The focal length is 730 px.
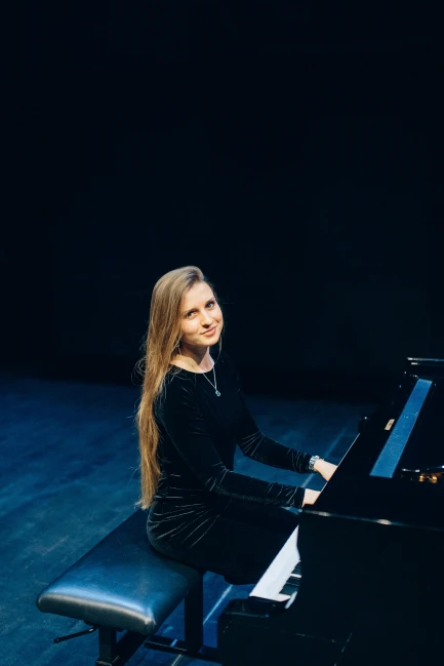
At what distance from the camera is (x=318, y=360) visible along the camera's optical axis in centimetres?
601

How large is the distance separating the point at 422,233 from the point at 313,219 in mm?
845

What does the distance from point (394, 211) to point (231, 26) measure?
1910mm

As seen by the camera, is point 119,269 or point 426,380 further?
point 119,269

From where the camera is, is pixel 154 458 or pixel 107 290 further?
pixel 107 290

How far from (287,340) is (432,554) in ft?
15.4

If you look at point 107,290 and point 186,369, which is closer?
point 186,369

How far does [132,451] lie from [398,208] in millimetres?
2719

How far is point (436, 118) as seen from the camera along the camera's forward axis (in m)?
5.44

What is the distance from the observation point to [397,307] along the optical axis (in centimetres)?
575

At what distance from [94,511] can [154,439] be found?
5.94 feet

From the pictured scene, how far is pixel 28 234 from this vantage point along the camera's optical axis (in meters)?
7.73

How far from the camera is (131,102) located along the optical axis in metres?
6.08

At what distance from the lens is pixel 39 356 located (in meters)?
7.51

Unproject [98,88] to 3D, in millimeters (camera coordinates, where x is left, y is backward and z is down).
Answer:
(1033, -6131, -2050)

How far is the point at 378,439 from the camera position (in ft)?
6.12

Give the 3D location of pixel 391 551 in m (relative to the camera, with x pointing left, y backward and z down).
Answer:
(-0.31, -1.36, 0.40)

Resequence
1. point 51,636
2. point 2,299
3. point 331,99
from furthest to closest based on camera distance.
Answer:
1. point 2,299
2. point 331,99
3. point 51,636

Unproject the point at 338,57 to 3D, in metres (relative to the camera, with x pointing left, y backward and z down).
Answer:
(-0.88, -5.55, -2.08)

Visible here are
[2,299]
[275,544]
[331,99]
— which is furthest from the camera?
[2,299]

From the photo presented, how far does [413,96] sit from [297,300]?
5.78 ft

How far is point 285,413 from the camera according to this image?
221 inches

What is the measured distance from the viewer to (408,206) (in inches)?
221
